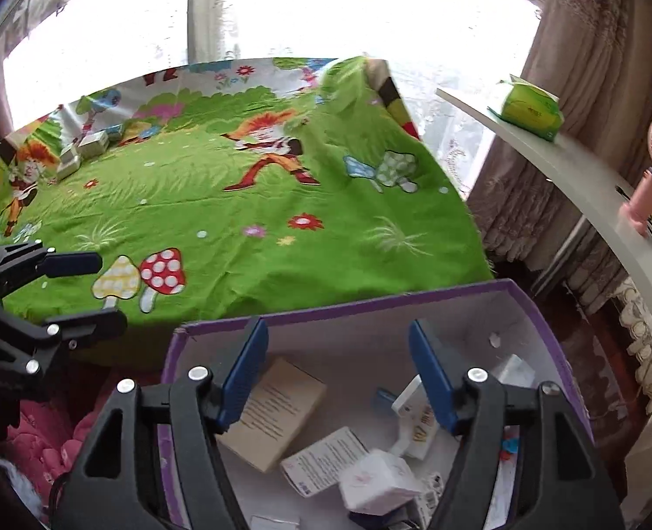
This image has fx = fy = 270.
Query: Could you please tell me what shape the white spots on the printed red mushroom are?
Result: The spots on the red mushroom are round.
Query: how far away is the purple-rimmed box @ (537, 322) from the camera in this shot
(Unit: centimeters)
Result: 19.3 centimeters.
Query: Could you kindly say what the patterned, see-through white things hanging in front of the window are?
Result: Sheer lace curtains.
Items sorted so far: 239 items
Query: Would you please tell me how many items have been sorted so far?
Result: 239 items.
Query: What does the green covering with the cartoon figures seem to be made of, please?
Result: It seems to be made of fabric.
